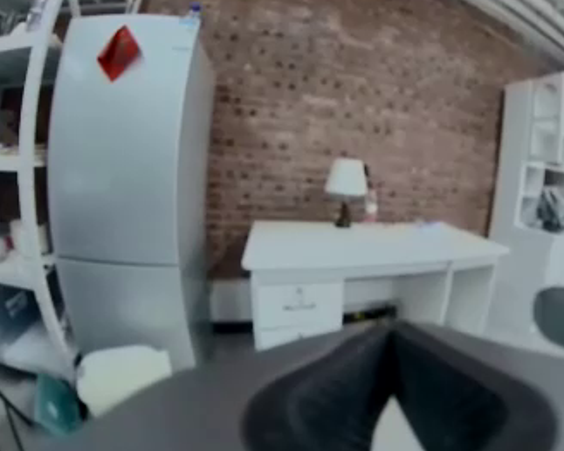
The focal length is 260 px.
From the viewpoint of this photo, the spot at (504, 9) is 3.5 ft away.
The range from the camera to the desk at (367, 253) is 3.2 ft.
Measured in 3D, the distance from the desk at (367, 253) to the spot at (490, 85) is 5.8 ft.
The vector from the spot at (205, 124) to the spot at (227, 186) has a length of 1.2 ft.
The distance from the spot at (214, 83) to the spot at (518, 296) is 7.8 ft.
